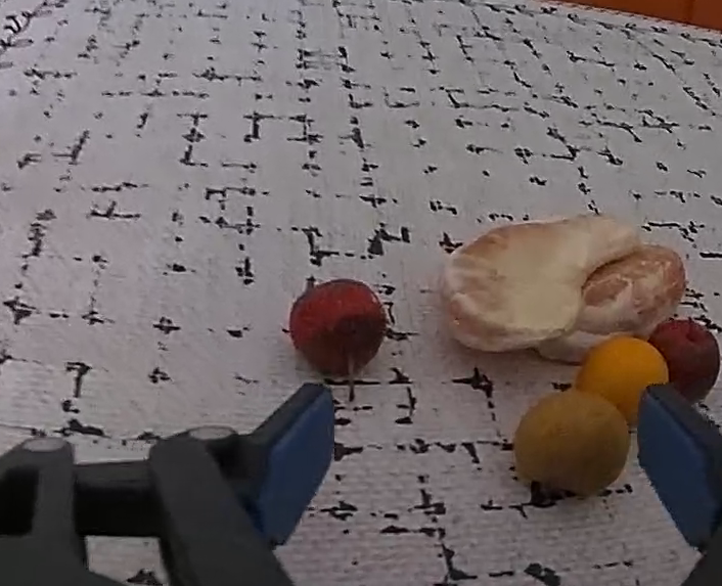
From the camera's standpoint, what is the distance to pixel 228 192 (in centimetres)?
25.9

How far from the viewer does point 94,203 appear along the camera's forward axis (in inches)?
9.66

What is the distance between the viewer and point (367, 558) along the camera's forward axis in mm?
163

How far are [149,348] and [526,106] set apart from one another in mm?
221

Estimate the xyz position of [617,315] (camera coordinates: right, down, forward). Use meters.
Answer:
(0.074, 0.007, 0.211)

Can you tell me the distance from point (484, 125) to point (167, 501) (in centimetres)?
26.7

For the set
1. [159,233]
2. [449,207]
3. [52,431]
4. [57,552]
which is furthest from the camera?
[449,207]

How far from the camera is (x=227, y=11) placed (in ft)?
1.326

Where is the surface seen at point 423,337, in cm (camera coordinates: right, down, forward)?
(1.8, 1.3, 22.1)

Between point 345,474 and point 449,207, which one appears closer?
point 345,474

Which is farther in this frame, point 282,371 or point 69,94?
point 69,94

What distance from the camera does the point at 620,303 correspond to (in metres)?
0.212

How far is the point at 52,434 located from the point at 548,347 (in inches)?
5.38

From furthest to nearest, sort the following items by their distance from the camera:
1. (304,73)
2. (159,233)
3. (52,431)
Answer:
(304,73), (159,233), (52,431)

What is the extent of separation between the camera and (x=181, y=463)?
0.313ft

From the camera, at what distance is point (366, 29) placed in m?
0.409

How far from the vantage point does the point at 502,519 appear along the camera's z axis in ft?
0.574

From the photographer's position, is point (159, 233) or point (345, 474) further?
point (159, 233)

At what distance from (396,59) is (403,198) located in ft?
0.451

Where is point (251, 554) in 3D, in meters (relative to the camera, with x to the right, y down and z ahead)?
(-0.012, 0.027, 0.075)

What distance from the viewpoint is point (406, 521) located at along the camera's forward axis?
173mm

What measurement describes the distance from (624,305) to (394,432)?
0.077 m

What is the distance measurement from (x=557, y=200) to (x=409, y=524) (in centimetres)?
15.8
